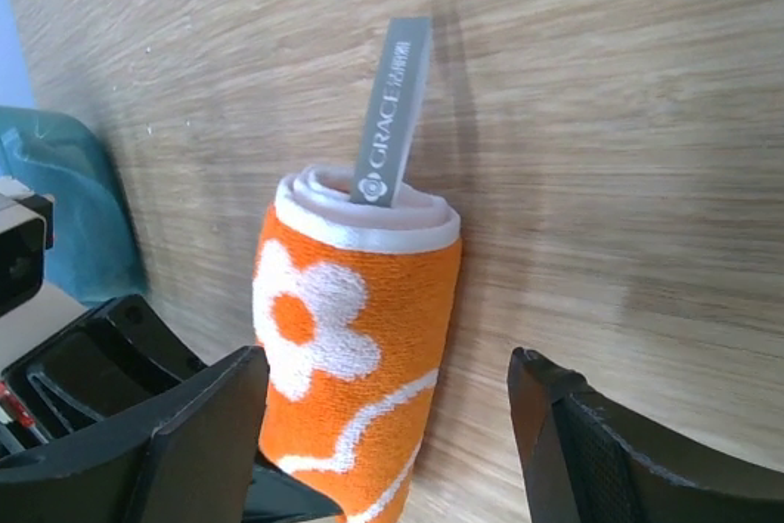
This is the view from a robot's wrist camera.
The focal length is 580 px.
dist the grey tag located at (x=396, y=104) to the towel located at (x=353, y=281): 2.0 in
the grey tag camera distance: 6.2 in
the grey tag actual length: 2.2 in
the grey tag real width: 0.5 in
